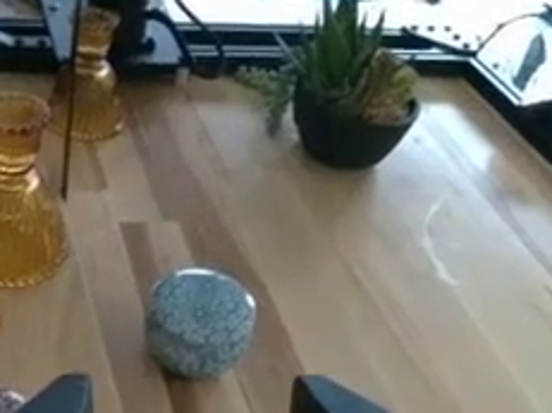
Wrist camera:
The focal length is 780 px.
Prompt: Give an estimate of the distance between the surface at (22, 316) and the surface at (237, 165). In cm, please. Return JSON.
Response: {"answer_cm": 28.5}

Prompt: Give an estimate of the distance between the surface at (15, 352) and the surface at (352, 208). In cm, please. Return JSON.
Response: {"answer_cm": 32.6}

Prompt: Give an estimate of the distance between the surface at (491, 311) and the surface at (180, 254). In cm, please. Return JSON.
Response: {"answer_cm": 21.8}

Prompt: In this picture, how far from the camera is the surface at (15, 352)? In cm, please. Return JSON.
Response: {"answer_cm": 37.2}

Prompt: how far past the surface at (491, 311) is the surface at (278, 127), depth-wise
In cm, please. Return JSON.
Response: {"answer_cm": 14.0}

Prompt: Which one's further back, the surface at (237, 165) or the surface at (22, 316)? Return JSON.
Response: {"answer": "surface at (237, 165)"}

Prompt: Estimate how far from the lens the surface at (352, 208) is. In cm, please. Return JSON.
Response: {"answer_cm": 62.9}

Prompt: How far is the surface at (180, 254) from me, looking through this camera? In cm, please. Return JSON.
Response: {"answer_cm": 53.5}

